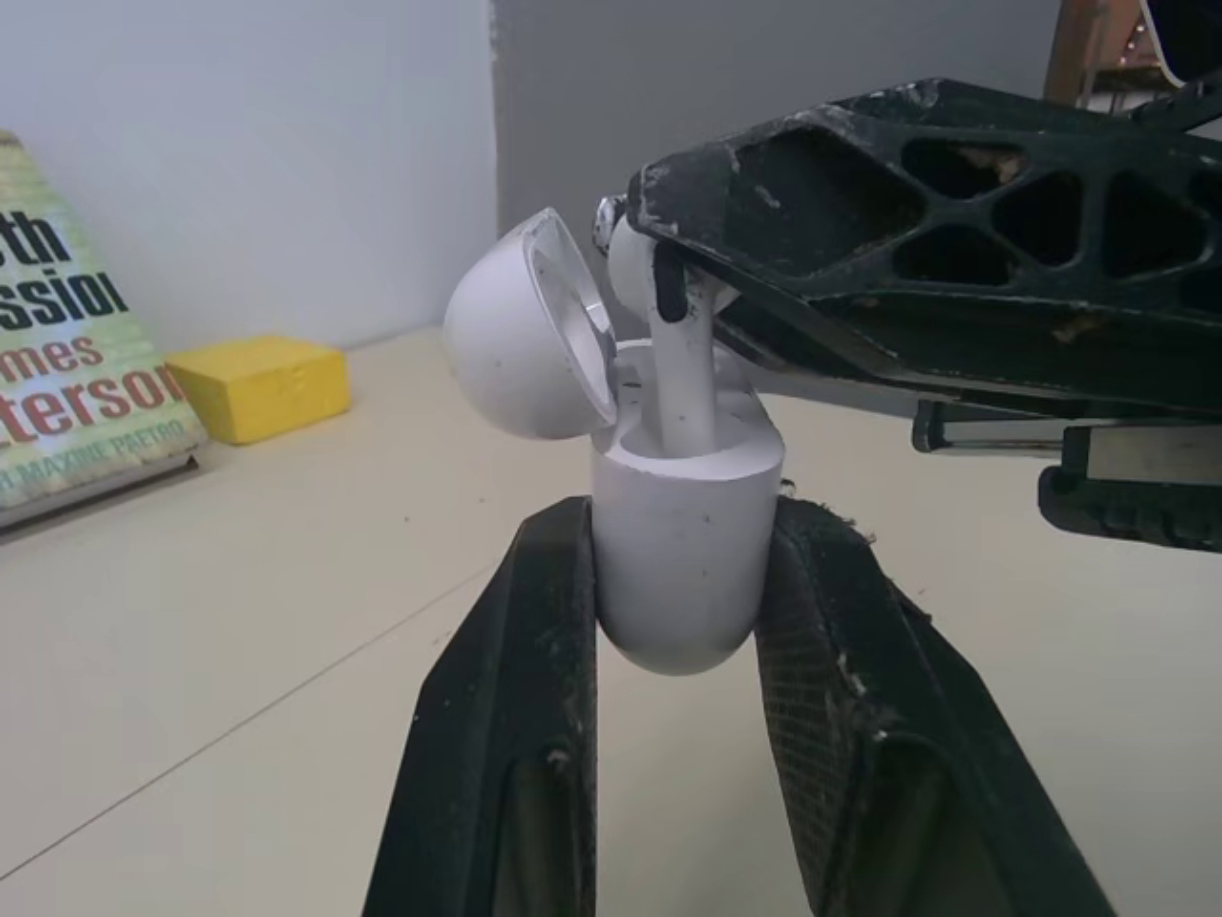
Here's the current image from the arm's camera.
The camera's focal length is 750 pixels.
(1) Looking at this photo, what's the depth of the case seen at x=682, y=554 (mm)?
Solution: Maybe 77mm.
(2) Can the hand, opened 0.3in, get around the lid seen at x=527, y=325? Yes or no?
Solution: No
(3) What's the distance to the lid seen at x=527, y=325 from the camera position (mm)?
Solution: It's roughly 72mm from the lens.
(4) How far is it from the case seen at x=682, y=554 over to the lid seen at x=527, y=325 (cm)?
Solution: Approximately 2.8cm.
